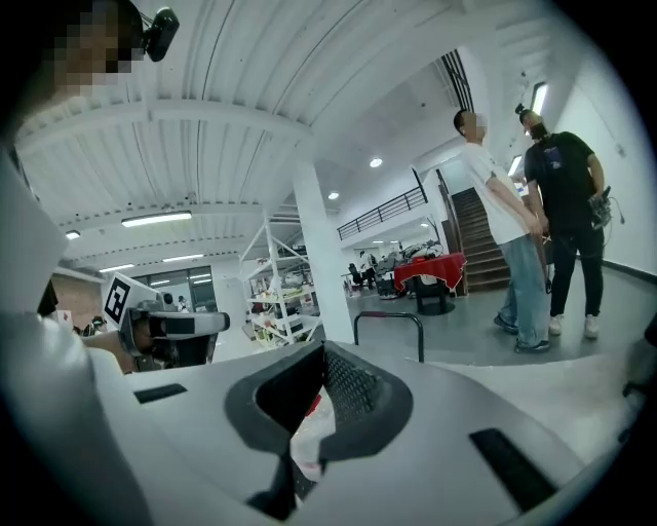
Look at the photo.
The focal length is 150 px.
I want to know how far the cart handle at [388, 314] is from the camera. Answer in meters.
0.89 m

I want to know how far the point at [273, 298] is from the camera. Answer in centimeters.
168 cm

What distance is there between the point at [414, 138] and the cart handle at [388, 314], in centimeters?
686 cm

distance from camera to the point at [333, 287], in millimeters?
1710 mm

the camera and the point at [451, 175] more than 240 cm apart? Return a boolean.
true

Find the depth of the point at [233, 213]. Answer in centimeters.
261 cm

